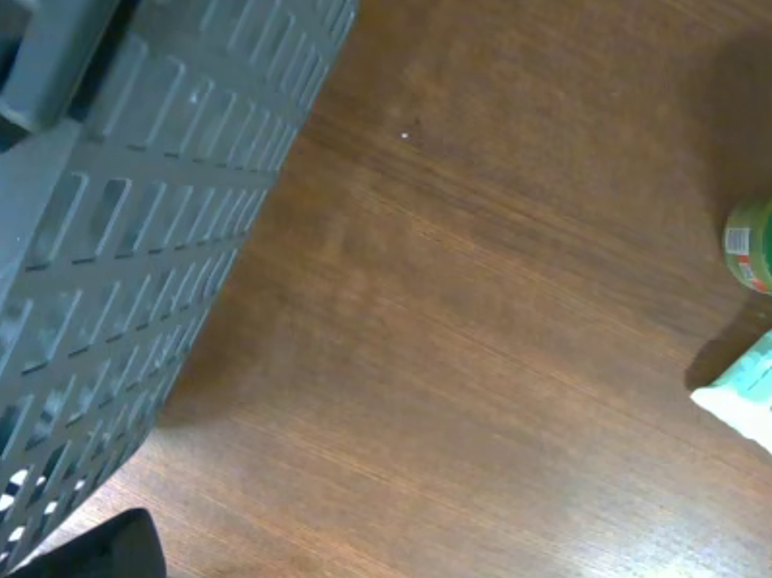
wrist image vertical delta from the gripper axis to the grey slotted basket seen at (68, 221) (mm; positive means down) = -23
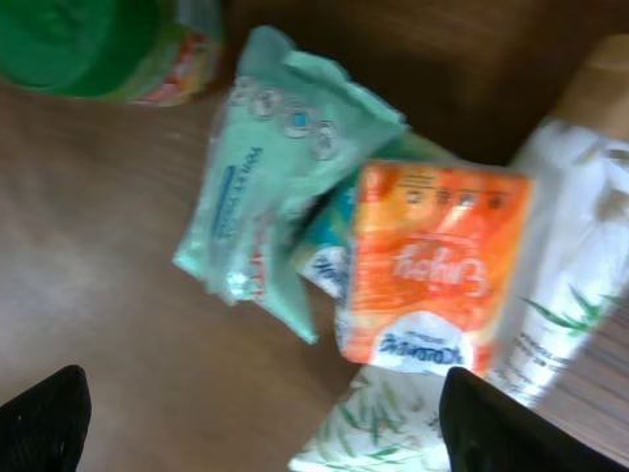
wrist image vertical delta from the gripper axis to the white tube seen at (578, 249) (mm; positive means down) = -12
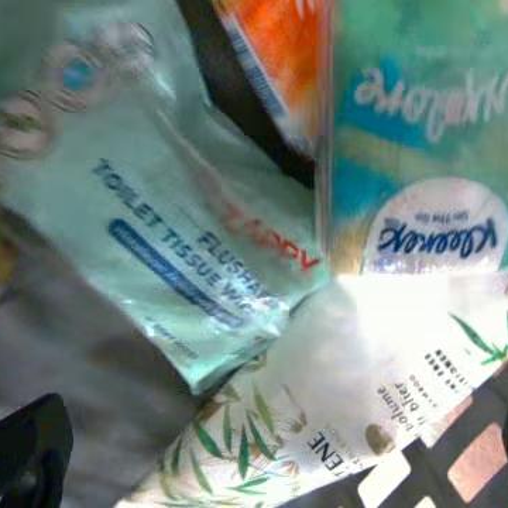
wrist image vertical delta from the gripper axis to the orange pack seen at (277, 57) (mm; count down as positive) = -66
